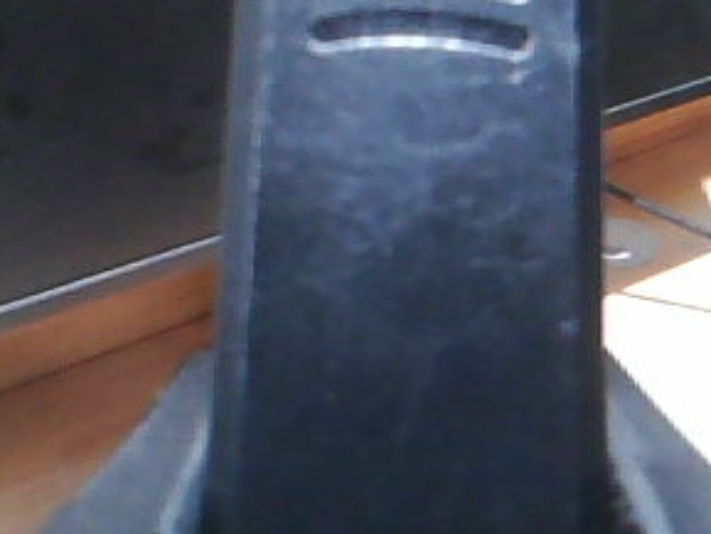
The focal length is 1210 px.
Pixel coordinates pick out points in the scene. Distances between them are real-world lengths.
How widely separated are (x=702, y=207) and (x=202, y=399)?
804 mm

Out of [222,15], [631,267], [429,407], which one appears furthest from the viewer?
[631,267]

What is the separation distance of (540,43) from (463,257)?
2.0cm

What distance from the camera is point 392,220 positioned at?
10.1cm

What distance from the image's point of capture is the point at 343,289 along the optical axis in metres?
0.100

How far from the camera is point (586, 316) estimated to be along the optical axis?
10.1 centimetres

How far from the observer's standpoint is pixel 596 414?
10.0cm

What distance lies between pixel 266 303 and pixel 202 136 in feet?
1.458

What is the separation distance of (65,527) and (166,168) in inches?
17.70

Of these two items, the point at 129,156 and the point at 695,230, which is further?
the point at 695,230

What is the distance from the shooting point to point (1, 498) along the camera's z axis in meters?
0.656

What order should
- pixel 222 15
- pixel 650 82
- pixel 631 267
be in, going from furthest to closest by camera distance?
pixel 631 267
pixel 650 82
pixel 222 15

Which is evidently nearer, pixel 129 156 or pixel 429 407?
pixel 429 407

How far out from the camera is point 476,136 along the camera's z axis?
0.332ft

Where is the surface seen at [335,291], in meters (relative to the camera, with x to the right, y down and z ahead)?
(-0.002, 0.002, 0.100)

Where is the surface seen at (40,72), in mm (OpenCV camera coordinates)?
(-126, -78, 487)

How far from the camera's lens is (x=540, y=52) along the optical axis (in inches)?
4.02

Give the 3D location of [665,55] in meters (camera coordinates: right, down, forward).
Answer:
(0.172, -0.117, 0.661)

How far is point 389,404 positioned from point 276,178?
0.068 ft

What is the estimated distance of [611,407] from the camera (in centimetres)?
11.0

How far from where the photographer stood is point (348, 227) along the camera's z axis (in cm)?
10.1

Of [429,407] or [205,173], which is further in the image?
[205,173]
